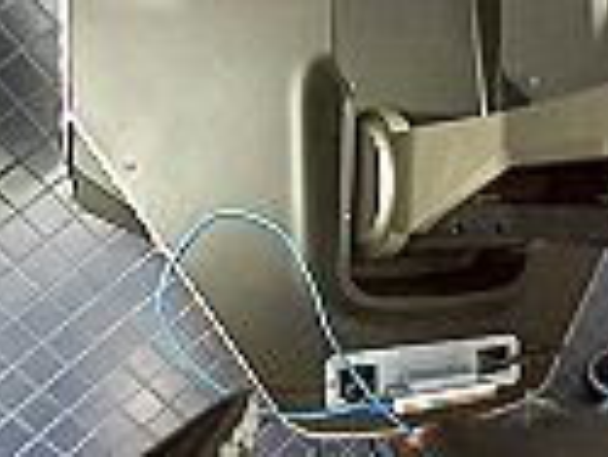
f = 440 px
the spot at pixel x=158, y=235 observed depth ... 14 in.
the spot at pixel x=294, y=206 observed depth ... 15 in.
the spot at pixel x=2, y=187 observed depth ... 23 in.
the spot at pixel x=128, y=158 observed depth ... 14 in.
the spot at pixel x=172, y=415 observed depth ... 26 in.
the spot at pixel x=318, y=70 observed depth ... 15 in.
